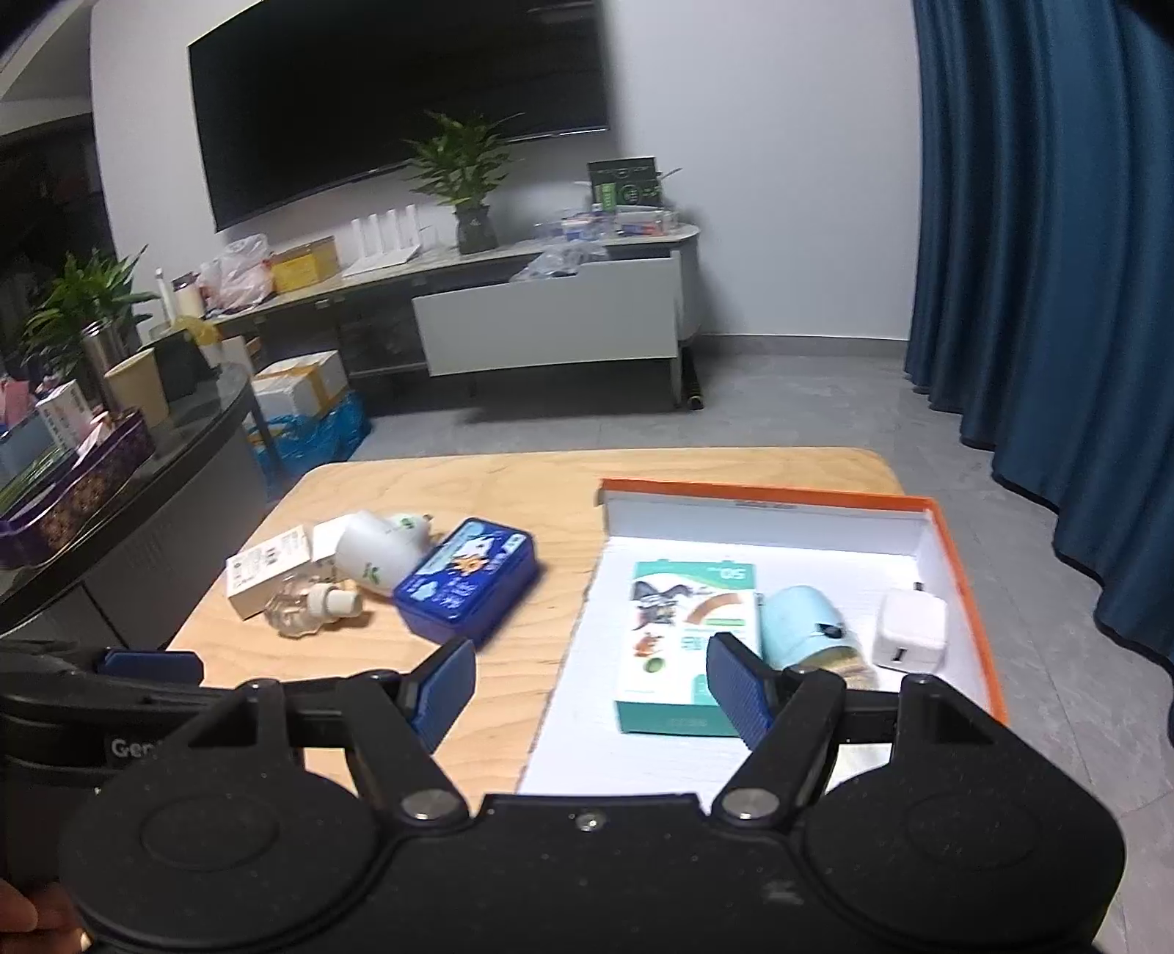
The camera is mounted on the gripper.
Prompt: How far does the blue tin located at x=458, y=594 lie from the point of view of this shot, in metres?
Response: It's about 0.311 metres away.

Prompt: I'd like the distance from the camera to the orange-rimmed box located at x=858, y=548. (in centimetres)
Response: 33.6 centimetres, roughly.

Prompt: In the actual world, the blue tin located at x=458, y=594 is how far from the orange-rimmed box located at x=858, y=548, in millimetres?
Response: It's about 258 millimetres.

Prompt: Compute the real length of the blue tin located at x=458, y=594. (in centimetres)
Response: About 9.3 centimetres.

